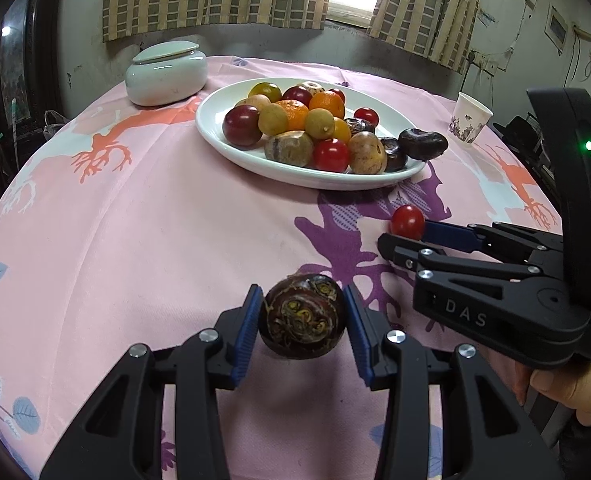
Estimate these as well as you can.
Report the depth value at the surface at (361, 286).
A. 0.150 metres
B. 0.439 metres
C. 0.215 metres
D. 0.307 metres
A
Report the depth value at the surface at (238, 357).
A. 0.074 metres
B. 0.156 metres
A
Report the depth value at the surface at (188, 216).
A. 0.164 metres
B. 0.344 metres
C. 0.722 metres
A
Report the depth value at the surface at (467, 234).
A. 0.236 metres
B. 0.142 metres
B
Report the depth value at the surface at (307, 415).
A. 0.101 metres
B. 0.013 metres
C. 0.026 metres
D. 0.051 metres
A
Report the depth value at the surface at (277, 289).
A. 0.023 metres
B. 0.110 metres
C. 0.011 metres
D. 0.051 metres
B
